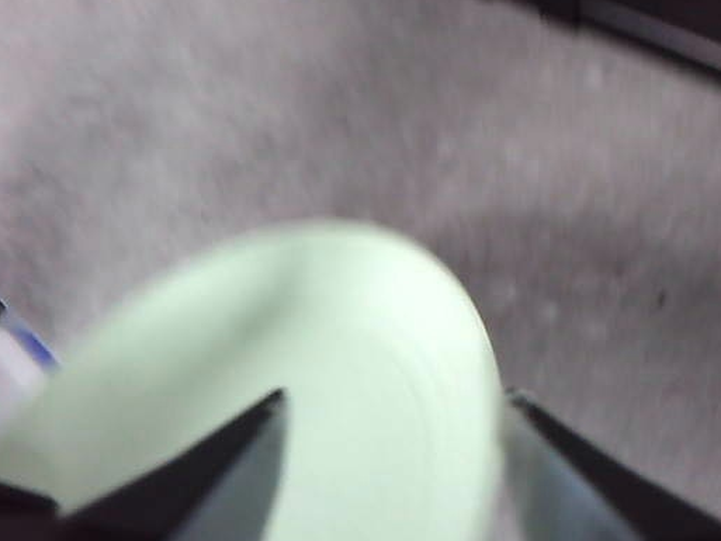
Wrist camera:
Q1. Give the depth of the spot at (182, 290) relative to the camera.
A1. It's roughly 10.4 inches from the lens.

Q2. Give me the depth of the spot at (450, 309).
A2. 8.7 inches.

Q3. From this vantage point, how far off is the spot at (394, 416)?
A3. Maybe 9.7 inches.

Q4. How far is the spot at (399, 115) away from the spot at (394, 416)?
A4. Around 8.4 inches.

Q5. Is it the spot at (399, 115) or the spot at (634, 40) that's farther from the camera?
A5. I'd go with the spot at (399, 115).

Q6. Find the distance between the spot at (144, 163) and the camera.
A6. The camera is 19.1 inches from the spot at (144, 163).

